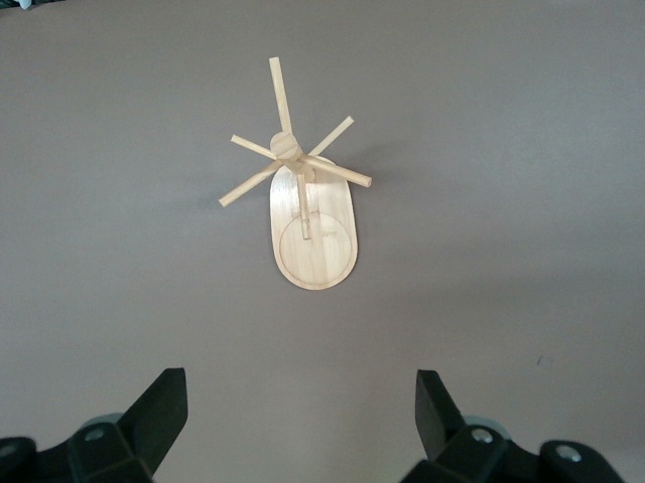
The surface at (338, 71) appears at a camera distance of 24.9 inches.
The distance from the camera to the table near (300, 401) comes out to 26.6 inches.
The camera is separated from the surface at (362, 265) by 25.8 inches.
